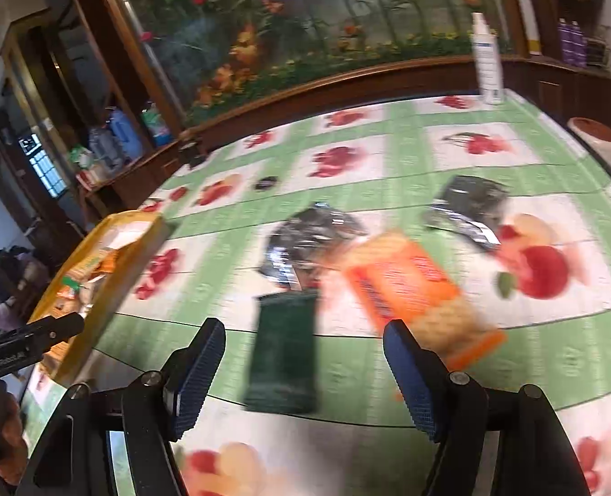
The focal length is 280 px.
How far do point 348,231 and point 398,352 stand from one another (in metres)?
0.150

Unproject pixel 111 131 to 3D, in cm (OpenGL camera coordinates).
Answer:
(-124.2, 75.2, -135.5)

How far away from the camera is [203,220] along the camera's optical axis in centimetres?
38.6

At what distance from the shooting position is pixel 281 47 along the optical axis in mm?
1026

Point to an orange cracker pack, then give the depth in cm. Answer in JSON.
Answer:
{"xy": [416, 296], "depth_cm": 15.8}

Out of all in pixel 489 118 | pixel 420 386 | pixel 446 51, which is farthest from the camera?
pixel 446 51

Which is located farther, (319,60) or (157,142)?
(157,142)

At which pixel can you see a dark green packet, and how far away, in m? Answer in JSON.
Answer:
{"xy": [285, 349], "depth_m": 0.186}

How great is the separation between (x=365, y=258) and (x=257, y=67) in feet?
4.184

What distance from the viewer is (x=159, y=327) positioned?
24.8 centimetres

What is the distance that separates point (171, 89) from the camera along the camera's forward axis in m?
1.237

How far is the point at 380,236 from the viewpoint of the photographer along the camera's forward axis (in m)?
0.209

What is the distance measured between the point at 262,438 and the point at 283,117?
127.7 cm

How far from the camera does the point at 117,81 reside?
1.134m

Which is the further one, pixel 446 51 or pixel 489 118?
pixel 446 51

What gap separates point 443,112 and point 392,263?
1.187 ft

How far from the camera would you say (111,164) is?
4.694 ft

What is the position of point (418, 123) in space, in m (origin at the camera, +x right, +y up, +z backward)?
(0.180, 0.198, -0.385)

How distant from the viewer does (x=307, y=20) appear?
922mm
